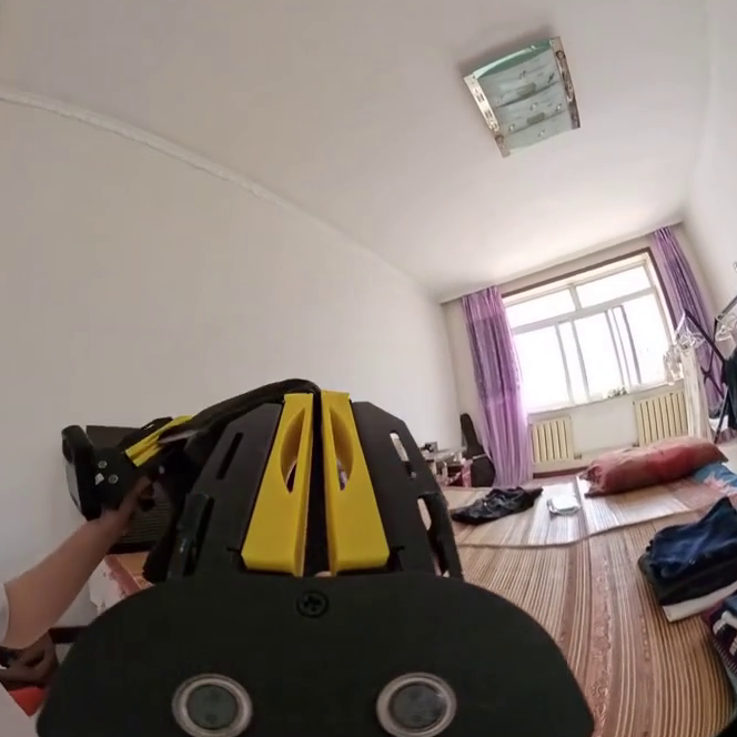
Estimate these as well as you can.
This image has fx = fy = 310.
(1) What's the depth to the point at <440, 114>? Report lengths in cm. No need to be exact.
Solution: 182 centimeters from the camera.
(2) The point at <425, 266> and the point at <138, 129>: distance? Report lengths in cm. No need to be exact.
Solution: Straight line: 358 centimeters.
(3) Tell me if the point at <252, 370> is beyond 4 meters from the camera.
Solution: no
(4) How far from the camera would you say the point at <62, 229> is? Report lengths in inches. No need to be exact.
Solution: It's 41 inches away.
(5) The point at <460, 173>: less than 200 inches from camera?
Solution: yes
